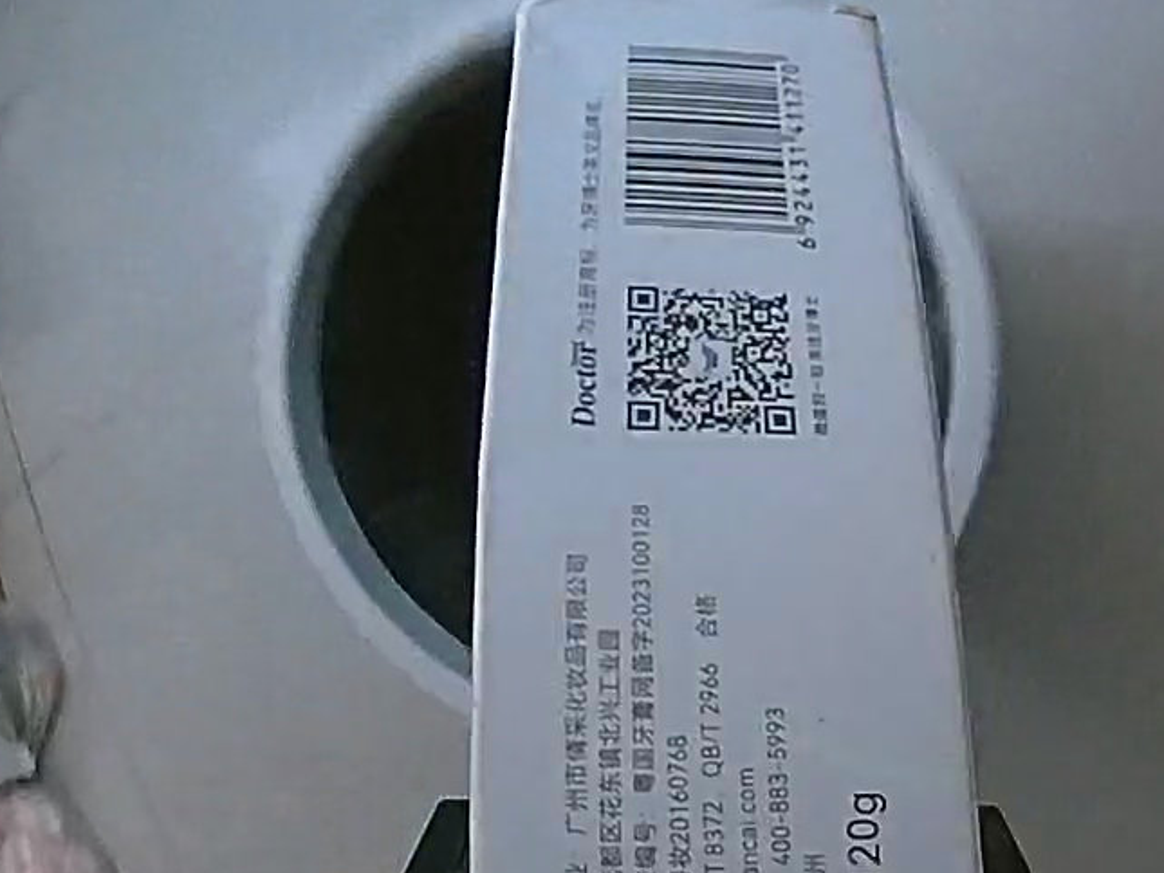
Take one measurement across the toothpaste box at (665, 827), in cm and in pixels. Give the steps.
Actual size: about 4.6 cm
Opposite edges: (472, 832), (977, 820)
Apparent size = sqrt((977 - 472)^2 + (832 - 820)^2) = 505 px
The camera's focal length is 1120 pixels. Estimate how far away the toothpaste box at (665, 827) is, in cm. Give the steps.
Distance from the camera = focal length * actual size / apparent size = 1120 * 4.6 / 505 = 10.2 cm
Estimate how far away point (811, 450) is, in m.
0.11
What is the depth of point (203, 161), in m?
0.68
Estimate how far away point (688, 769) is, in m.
0.10
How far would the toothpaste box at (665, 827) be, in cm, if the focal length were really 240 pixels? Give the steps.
Distance from the camera = focal length * actual size / apparent size = 240 * 4.6 / 505 = 2.2 cm
